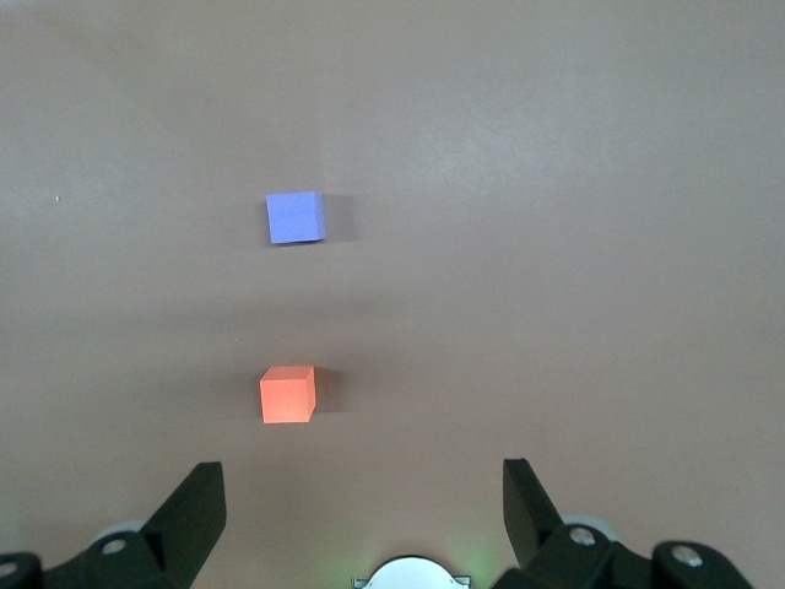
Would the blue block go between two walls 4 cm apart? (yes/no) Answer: No
